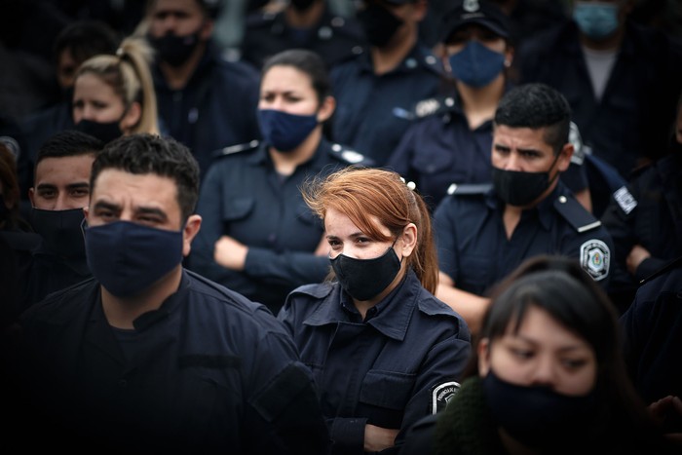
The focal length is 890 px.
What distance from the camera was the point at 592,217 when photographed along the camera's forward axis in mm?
5543

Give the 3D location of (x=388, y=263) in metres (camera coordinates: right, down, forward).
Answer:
(0.23, 0.18, 4.39)

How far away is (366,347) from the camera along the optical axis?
4395 mm

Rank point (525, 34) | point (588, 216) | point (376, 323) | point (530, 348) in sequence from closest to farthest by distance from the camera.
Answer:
point (530, 348) → point (376, 323) → point (588, 216) → point (525, 34)

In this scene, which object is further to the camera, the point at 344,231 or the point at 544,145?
the point at 544,145

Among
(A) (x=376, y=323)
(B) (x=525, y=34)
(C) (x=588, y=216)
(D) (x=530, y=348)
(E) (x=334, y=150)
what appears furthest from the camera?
(B) (x=525, y=34)

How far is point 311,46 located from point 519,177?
3.71 m

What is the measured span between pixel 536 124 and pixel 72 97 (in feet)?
11.6

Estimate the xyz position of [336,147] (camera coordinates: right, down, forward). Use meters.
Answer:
(-0.03, -0.60, 6.65)

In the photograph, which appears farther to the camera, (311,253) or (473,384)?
(311,253)

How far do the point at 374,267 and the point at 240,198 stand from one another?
85.5 inches

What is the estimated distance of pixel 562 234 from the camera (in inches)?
218

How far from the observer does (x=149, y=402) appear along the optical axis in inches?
145

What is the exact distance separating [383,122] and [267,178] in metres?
1.41

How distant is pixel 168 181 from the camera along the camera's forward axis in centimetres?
390

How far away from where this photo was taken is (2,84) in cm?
841

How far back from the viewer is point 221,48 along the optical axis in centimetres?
996

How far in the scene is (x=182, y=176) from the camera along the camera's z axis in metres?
3.96

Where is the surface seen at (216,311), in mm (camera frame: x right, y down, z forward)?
(-548, 370, 3932)

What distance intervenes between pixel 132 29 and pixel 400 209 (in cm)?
606

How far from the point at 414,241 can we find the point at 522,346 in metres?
1.45

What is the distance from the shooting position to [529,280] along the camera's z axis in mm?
3311

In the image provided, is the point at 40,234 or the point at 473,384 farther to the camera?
the point at 40,234
